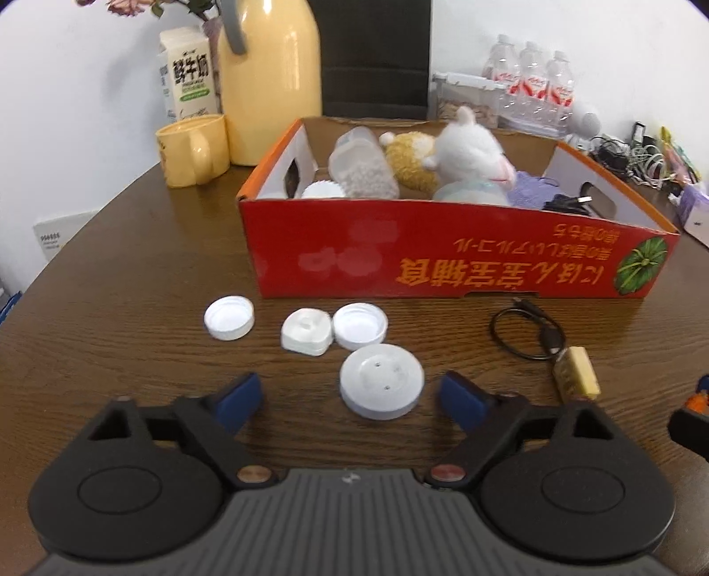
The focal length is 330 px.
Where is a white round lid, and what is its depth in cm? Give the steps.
Pixel: (380, 376)
Opposite edges: (340, 381), (423, 381)
Apparent size = 423 - 340 = 83 px
Actual size ≈ 4.0 cm
Depth = focal length · actual size / apparent size = 330 · 4.0 / 83 = 15.9 cm
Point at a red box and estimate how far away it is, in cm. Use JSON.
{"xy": [412, 247], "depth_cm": 18.0}
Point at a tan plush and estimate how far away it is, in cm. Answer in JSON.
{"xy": [404, 150], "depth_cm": 26.6}
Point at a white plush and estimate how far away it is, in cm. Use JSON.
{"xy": [466, 150], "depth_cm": 18.9}
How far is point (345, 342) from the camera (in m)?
0.176
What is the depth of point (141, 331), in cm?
18.8
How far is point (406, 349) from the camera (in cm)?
17.9
